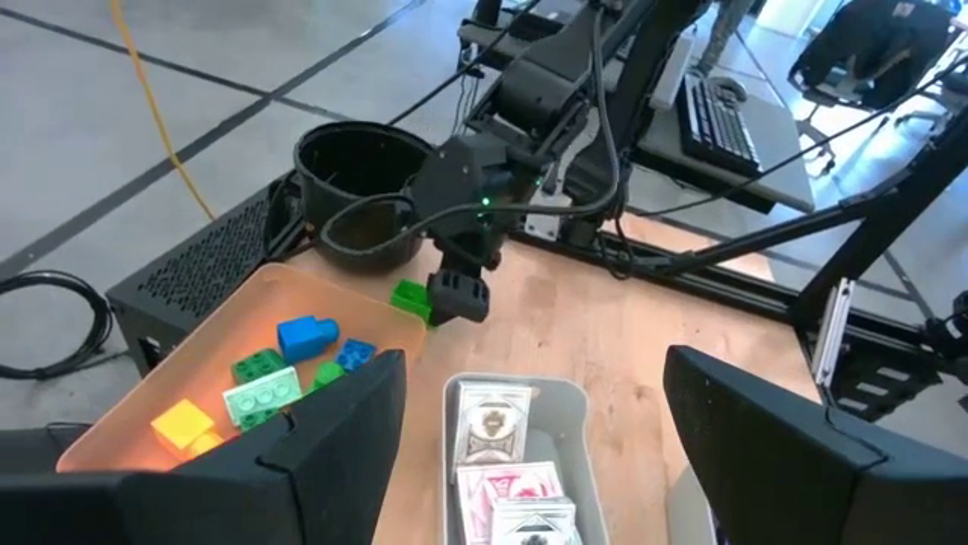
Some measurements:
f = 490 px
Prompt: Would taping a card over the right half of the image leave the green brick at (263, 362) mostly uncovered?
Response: yes

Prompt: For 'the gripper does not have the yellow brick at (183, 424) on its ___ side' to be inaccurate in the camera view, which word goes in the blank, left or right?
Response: left

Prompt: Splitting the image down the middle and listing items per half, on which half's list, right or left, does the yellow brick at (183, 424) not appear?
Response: right

